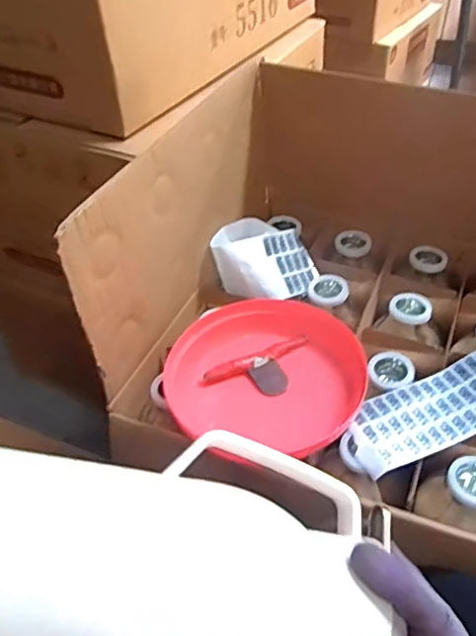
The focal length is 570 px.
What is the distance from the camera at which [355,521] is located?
0.389 meters

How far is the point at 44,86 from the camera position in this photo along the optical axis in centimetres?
83.7

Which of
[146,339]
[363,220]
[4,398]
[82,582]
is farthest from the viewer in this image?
[4,398]

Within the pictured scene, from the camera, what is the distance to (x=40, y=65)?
819 mm

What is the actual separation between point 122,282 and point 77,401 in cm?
84.0

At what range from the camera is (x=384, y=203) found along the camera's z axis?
0.883 metres

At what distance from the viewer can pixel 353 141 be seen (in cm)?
85.3

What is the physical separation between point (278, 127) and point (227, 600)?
702 millimetres

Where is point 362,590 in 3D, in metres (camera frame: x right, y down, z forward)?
(0.076, 0.166, 0.339)

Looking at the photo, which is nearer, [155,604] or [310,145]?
[155,604]

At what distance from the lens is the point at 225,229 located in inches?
32.82

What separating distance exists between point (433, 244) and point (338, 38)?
1.544 m

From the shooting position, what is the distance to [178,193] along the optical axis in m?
0.699

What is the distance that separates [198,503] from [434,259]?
627 mm

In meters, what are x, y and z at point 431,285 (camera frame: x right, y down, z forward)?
(0.298, -0.050, 0.851)

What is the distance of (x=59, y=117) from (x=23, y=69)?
3.15 inches

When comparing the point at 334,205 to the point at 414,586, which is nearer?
the point at 414,586

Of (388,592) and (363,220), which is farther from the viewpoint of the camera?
(363,220)

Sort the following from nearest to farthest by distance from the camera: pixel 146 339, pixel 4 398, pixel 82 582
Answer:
pixel 82 582 < pixel 146 339 < pixel 4 398

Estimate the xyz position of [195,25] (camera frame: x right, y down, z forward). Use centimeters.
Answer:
(-6.4, -45.4, 89.5)

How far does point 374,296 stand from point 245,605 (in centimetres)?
57.2

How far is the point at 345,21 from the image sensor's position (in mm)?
2063

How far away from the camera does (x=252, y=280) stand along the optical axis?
80.5 cm
